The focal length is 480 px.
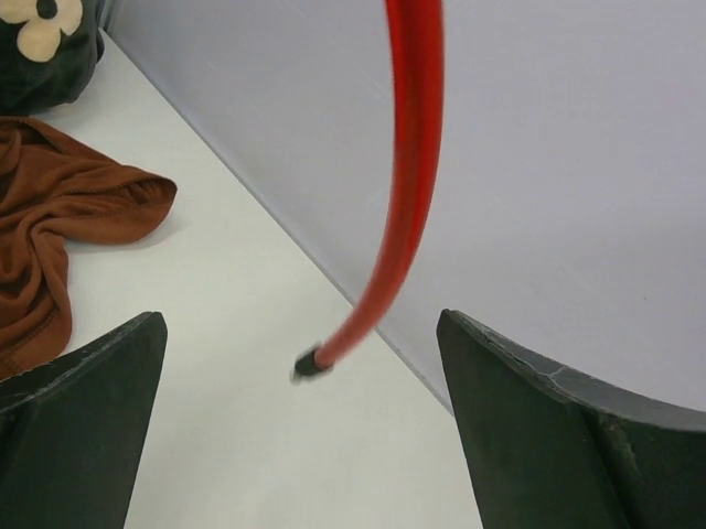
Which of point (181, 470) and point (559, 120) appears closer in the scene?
point (181, 470)

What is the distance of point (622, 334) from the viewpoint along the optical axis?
56.1 cm

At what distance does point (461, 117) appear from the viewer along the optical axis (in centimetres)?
57.4

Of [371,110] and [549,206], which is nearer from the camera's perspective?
[549,206]

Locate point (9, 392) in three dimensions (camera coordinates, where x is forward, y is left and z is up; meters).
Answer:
(0.078, 0.061, -0.023)

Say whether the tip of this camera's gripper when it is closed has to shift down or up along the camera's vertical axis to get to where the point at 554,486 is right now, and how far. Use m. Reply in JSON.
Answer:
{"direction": "down", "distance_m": 0.021}

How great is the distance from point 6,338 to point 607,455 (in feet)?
1.405

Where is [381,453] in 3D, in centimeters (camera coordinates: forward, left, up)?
(53.9, -3.0, -21.2)

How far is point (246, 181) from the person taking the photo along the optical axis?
0.732m

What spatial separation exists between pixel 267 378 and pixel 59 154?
13.52 inches

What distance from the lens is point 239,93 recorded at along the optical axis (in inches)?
27.97

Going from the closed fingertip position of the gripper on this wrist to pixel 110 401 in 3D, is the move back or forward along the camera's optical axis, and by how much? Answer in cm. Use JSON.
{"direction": "back", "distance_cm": 4.7}

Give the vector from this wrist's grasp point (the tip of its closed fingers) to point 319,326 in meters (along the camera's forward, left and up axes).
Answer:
(0.465, 0.028, -0.063)

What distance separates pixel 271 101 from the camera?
2.258 ft

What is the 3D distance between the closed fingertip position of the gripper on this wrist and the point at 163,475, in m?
0.315

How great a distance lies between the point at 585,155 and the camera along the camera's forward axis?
20.75 inches

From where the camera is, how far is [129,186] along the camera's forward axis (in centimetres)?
53.0

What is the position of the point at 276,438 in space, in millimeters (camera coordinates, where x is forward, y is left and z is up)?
(469, 77, -173)

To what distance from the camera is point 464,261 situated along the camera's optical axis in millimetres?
624

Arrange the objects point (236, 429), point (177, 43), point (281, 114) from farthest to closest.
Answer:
point (177, 43), point (281, 114), point (236, 429)

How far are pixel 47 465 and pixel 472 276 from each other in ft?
1.916

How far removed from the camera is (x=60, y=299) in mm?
398

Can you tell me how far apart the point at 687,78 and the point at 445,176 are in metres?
0.245

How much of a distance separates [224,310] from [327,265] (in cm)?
21.3

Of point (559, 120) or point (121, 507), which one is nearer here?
point (121, 507)

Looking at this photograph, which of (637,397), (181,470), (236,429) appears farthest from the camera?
(236,429)

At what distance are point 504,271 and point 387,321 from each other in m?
0.181
